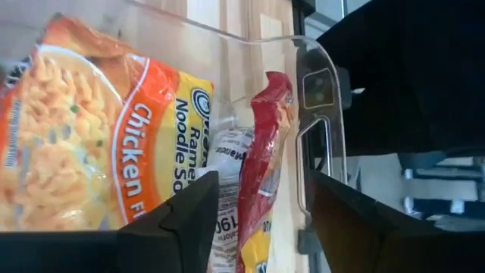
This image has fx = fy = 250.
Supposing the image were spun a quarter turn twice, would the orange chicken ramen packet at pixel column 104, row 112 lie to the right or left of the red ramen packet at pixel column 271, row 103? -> Right
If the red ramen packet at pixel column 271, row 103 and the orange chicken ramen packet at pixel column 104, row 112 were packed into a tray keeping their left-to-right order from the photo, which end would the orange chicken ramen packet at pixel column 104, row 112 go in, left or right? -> Left
